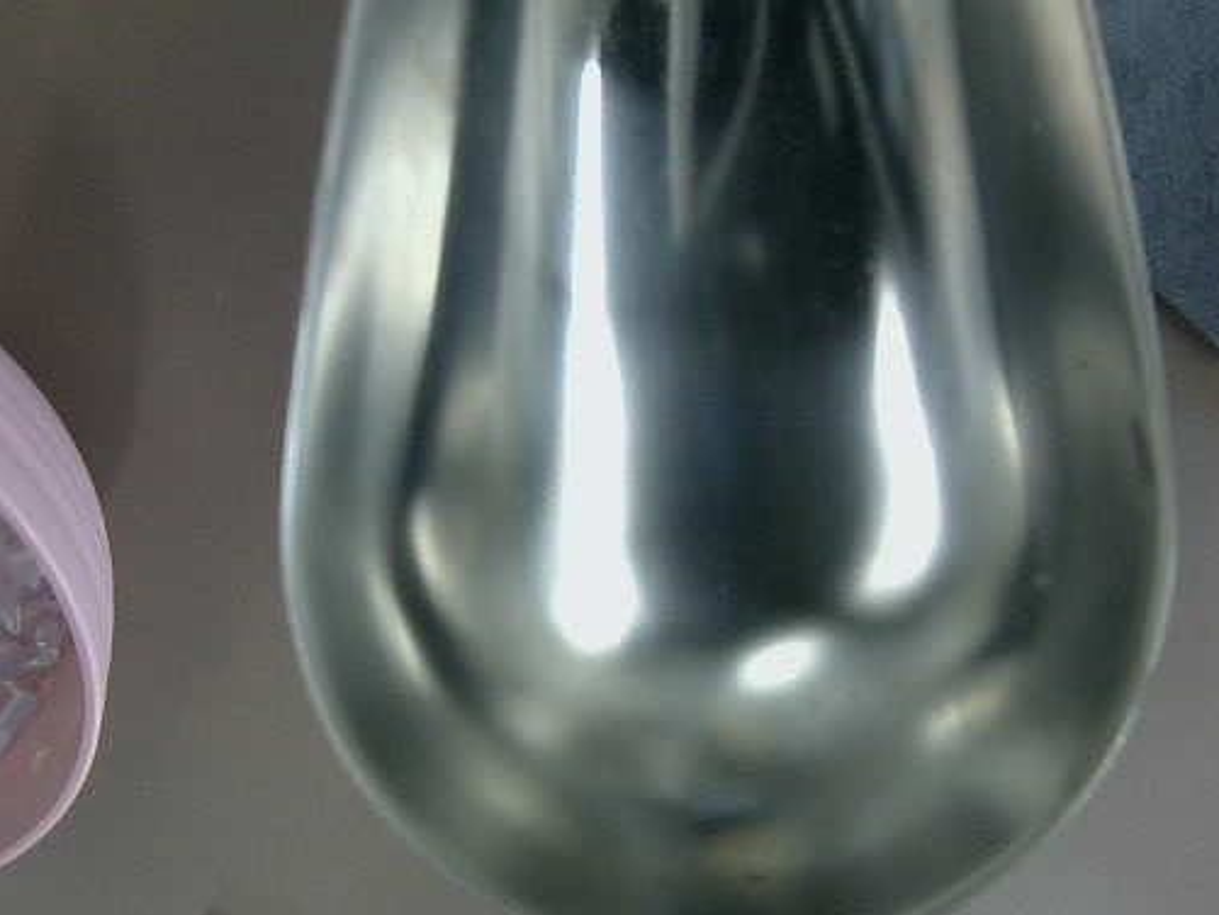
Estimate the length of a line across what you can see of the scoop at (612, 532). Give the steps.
True size ~ 12.4 cm
Edges: (283, 532), (1169, 532)
Size in the image = 1169 - 283 = 886 px
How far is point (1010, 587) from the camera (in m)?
0.144
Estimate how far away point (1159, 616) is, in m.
0.161
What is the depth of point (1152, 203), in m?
0.307
